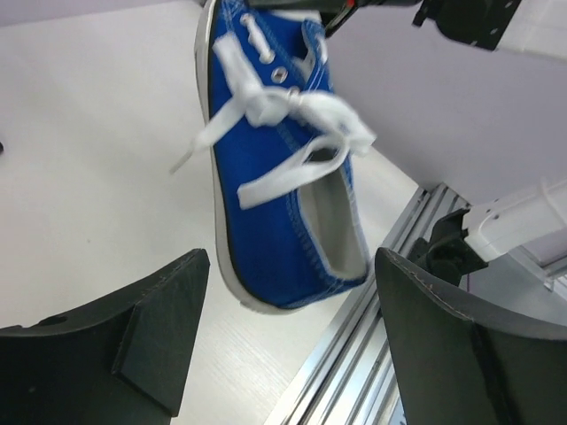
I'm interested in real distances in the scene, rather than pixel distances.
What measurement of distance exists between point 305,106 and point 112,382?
0.471ft

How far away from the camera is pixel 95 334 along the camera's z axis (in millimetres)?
66

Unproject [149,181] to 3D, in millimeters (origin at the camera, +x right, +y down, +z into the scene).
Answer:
(-202, -47, 501)

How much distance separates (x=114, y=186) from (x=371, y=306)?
1.355 ft

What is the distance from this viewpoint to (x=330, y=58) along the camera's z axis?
786 mm

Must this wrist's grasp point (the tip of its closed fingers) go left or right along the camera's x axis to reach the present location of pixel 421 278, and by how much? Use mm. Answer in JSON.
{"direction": "right", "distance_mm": 40}

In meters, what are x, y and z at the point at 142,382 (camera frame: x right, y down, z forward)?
(-0.037, 0.043, 0.086)

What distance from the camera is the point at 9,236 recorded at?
1.273ft

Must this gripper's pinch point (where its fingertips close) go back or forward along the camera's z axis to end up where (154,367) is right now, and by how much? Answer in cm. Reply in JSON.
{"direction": "back", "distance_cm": 5.6}

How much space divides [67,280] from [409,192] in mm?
625

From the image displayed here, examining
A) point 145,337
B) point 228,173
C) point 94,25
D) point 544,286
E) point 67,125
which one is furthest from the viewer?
point 544,286

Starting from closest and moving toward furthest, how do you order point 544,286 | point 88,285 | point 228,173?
1. point 228,173
2. point 88,285
3. point 544,286

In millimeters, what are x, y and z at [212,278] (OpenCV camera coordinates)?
(-100, 86, 455)

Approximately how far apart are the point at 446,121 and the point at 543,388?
2.489 feet

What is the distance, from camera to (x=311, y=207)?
201 millimetres

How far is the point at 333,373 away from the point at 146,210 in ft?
1.086

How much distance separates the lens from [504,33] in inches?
11.96

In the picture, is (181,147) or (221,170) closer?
(221,170)

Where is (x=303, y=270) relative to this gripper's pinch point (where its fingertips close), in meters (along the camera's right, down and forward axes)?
(0.007, 0.010, 0.025)

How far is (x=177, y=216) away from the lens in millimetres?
486

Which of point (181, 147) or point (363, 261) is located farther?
point (181, 147)

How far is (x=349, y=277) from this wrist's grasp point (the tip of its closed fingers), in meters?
0.036

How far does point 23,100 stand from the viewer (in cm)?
49.5

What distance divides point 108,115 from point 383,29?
21.40 inches

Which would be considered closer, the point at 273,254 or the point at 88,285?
the point at 273,254

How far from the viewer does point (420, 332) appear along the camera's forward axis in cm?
9.6

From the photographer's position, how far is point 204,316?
0.424m
